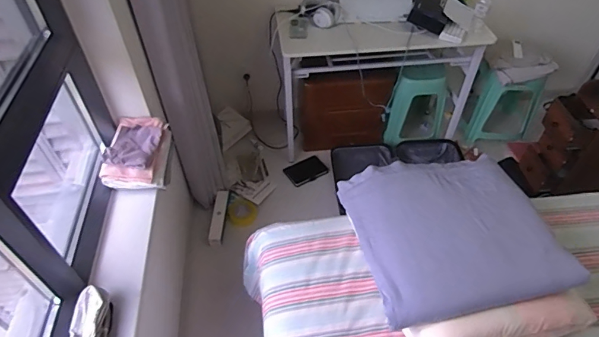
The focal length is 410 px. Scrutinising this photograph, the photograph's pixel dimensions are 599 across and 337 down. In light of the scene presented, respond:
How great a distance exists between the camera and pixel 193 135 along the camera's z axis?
6.351ft

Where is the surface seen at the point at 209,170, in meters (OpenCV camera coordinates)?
(-0.458, 0.014, 2.074)

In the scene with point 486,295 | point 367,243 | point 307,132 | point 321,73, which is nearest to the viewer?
point 486,295

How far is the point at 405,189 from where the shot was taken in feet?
3.86

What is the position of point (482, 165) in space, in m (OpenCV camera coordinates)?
(0.608, -0.008, 1.356)

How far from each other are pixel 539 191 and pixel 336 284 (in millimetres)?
1341

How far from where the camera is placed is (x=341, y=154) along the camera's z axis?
2305 mm

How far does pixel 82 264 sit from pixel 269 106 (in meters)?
1.42

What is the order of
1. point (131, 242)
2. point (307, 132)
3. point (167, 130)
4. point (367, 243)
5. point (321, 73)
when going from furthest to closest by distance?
point (307, 132) > point (321, 73) > point (167, 130) > point (131, 242) > point (367, 243)

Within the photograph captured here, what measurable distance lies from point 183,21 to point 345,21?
0.76 m

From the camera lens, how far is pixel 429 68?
2.09 m

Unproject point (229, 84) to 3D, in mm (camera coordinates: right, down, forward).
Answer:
(-416, -497, 2454)

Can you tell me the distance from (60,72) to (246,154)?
1.33 meters

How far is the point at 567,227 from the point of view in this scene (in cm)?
142.7

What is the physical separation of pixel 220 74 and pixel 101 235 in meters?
1.40

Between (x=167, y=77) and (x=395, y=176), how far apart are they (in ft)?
3.33

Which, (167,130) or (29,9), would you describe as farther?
(167,130)

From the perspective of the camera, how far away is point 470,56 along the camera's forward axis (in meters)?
2.04

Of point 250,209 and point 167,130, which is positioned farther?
point 250,209

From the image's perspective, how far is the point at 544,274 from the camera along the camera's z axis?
3.302ft

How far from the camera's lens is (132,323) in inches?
43.24

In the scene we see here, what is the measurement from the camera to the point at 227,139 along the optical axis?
2398 millimetres

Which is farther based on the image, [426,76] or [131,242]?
[426,76]
